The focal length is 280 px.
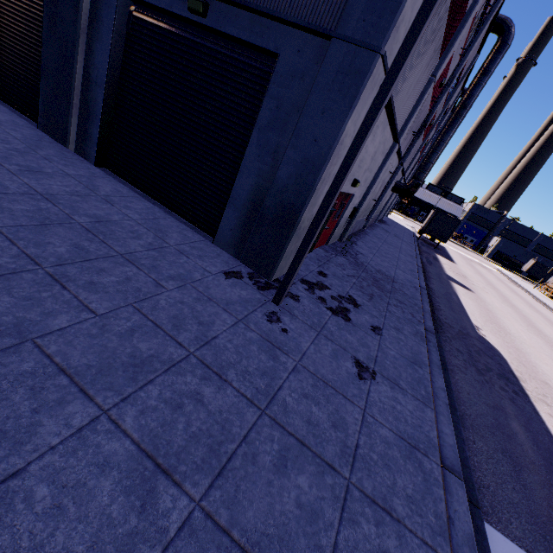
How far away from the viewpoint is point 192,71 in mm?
6973

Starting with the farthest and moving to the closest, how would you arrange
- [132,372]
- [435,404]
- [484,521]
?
1. [435,404]
2. [484,521]
3. [132,372]

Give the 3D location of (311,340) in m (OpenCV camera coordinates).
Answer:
(0.68, 1.24, 5.38)

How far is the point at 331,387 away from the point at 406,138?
596 inches

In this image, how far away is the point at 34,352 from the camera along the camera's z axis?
298 centimetres

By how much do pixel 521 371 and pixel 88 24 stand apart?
56.5 feet

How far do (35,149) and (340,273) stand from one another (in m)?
9.70

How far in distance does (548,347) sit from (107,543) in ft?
64.8

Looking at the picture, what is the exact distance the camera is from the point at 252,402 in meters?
3.60

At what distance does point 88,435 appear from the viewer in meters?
2.54

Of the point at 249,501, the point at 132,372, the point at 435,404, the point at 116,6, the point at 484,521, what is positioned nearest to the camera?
the point at 249,501

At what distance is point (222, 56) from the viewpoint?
21.5ft

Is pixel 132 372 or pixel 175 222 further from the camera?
pixel 175 222

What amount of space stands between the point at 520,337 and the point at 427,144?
2538cm

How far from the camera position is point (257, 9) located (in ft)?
17.8

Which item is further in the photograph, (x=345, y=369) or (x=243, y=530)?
(x=345, y=369)

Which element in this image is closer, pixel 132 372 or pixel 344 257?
pixel 132 372

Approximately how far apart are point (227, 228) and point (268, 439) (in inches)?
204

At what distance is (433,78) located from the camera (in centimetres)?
1084

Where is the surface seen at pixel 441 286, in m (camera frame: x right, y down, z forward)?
(9.77, 0.59, 16.33)

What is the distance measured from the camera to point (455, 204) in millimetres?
79188

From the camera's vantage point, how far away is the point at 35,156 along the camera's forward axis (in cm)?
728

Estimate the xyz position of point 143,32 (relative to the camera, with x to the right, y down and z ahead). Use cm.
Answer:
(-350, -645, 730)
